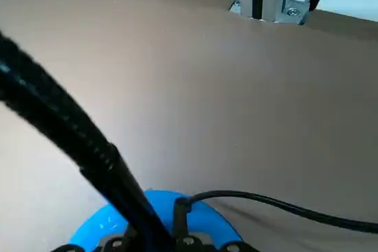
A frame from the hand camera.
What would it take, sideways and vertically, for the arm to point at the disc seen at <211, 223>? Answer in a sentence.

The planar move that aligns the end effector with the disc seen at <211, 223> is 0.031 m right and 0.010 m down.

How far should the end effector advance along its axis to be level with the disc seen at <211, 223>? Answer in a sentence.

The fingertips would draw even with the disc seen at <211, 223> after a forward move of 0.014 m.

